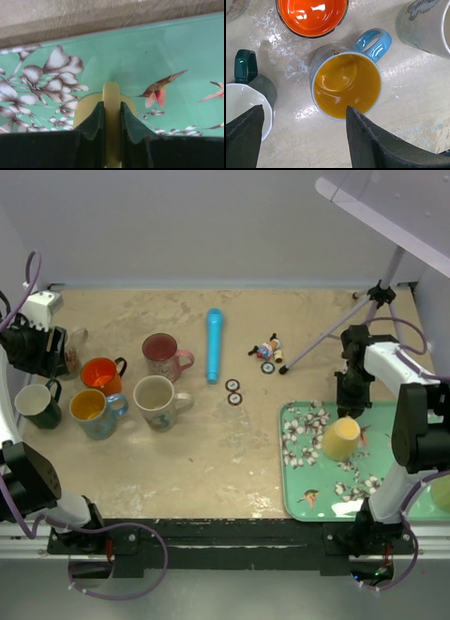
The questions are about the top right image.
Query: How far ahead of your fingertips is the green mug at 237,104, counting only the way the gripper faces?
(A) 13 cm (B) 7 cm (C) 3 cm
Result: B
Query: I need the approach-axis distance from the fingertips to the blue-handled mug at 346,84.
(A) 15 cm (B) 22 cm
Result: A
Query: Exercise: find the lateral displacement from the fingertips to the green mug at 237,104.
(A) 9 cm to the left (B) 9 cm to the right
Result: A
